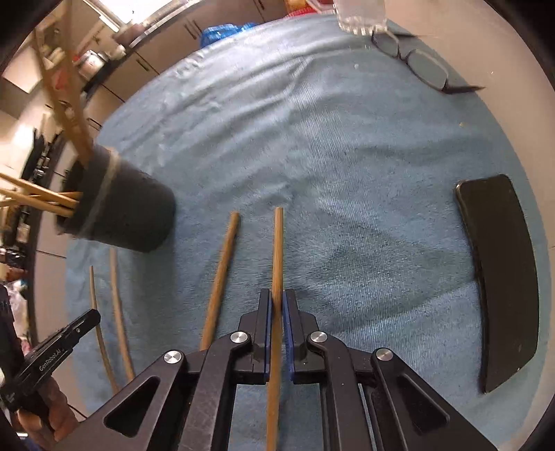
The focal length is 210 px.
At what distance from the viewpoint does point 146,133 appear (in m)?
0.252

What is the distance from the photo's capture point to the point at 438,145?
0.400 feet

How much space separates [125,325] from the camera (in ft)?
0.598

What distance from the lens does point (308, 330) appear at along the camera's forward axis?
8.7 cm

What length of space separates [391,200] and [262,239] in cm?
9.6

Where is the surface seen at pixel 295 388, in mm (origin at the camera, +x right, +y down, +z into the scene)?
(15, 101, 120)

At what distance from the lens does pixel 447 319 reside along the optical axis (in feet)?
0.321

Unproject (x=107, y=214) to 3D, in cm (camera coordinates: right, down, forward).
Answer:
(-12.1, -1.8, 11.9)

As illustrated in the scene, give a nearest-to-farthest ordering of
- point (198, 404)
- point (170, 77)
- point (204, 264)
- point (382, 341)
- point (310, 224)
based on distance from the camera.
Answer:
1. point (198, 404)
2. point (382, 341)
3. point (310, 224)
4. point (204, 264)
5. point (170, 77)

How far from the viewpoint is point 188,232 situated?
17.6 centimetres

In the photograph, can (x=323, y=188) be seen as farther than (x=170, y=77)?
No

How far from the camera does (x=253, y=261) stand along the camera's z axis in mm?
150

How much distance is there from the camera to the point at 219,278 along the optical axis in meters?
0.153

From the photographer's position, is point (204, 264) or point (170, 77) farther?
point (170, 77)

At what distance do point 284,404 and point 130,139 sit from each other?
0.405 m

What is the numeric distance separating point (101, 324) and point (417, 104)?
17.34 inches

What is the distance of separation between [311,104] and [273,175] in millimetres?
83
